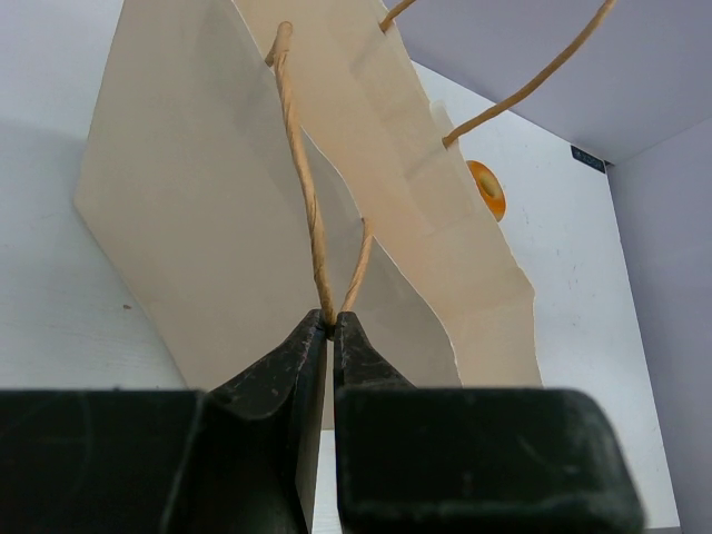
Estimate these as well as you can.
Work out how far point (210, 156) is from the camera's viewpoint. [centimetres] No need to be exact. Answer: That's 23 centimetres.
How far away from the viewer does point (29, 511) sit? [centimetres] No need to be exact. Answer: It's roughly 3 centimetres from the lens.
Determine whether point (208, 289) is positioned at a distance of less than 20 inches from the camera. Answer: Yes
